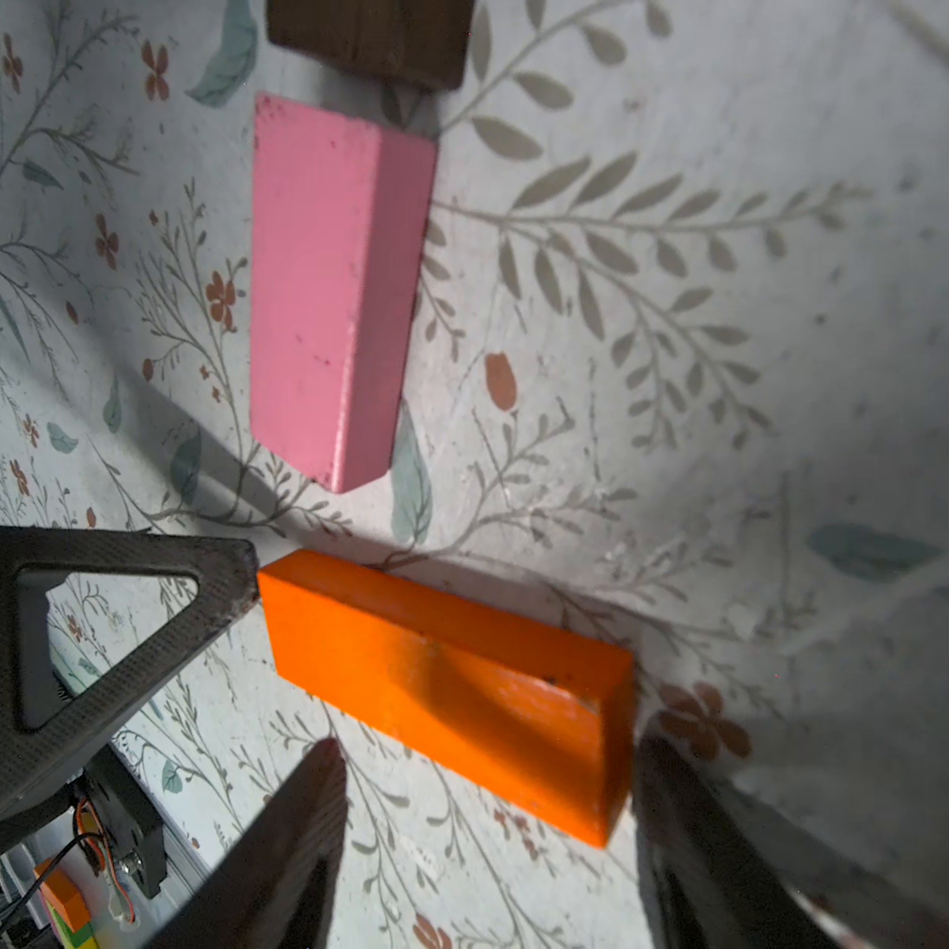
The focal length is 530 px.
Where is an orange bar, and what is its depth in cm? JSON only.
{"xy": [500, 693], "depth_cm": 9.0}
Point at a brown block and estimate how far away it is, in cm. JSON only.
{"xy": [385, 37], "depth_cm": 7.3}
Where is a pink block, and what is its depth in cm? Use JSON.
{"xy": [342, 175], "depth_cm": 8.2}
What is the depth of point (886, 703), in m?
0.07
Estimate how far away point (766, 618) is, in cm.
7.7
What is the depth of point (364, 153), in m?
0.08
